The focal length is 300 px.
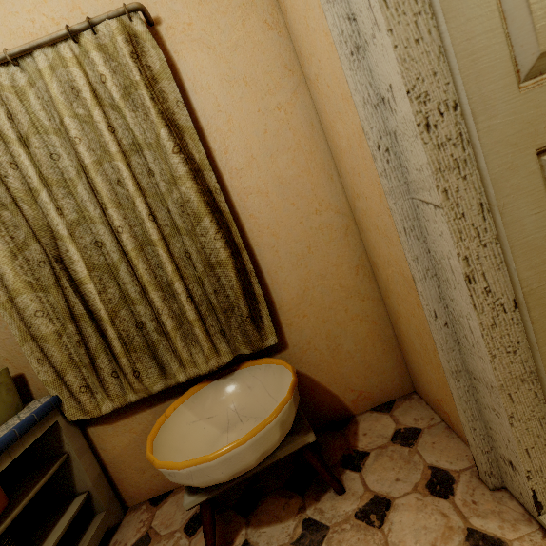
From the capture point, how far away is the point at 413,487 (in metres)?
1.25

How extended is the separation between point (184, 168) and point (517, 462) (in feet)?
5.54

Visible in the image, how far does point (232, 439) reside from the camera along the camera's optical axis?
1.43 metres

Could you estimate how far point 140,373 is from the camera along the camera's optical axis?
1.56 meters

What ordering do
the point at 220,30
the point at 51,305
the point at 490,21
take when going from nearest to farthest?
the point at 490,21
the point at 220,30
the point at 51,305

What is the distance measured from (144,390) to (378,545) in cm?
122

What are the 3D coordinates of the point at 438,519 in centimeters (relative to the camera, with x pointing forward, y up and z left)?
(110, -90, -61)

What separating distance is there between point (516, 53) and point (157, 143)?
134 cm

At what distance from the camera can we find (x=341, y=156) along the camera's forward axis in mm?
1468

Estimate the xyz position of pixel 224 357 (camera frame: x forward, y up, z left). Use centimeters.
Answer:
(163, -44, 25)

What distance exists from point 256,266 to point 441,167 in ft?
3.43

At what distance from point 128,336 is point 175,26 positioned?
1.55m

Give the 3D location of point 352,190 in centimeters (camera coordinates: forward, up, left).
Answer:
(150, 41, -40)

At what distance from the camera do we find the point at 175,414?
5.04ft

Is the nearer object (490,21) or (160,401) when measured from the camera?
(490,21)

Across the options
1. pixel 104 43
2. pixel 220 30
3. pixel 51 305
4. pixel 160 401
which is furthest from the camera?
pixel 160 401

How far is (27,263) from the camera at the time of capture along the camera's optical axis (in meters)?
1.56

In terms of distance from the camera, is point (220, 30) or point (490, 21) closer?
point (490, 21)

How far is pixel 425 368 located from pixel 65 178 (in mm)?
1977

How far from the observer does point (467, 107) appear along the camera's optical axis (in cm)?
77

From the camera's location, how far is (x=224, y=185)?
1598mm

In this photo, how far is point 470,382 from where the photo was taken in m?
1.05

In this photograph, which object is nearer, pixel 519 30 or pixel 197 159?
pixel 519 30
